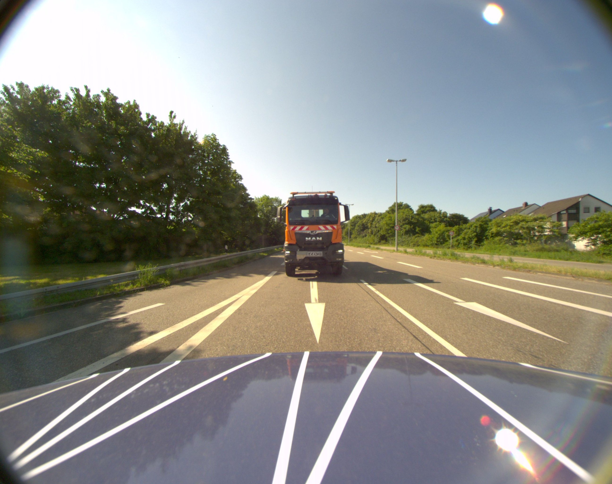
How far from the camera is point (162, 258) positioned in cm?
1901

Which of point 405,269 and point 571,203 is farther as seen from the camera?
point 571,203

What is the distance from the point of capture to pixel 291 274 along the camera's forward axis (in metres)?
8.89

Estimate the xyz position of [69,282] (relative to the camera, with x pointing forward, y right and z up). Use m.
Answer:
(8.65, -9.56, -1.51)

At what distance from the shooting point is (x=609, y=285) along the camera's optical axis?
20.9 feet

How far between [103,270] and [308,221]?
455 inches

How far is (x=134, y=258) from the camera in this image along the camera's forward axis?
17.8 meters

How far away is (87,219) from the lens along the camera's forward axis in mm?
13679

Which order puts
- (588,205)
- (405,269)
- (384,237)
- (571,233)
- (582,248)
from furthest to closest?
1. (384,237)
2. (588,205)
3. (582,248)
4. (571,233)
5. (405,269)

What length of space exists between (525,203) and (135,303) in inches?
3268

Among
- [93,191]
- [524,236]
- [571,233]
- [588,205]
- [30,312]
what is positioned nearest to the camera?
[30,312]

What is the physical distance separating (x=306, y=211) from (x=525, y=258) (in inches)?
799

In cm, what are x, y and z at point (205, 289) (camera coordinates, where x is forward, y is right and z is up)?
(807, -381, -168)

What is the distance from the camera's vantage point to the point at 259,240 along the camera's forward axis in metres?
39.6

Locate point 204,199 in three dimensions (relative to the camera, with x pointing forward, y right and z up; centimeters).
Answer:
(1975, -942, 415)

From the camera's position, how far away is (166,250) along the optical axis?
20.3m

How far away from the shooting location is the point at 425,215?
2413 inches

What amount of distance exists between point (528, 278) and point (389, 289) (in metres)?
5.69

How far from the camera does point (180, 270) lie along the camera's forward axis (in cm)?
959

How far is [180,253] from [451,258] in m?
23.0

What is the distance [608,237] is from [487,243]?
11.5 meters

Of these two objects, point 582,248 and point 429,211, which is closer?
point 582,248

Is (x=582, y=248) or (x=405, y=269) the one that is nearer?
(x=405, y=269)
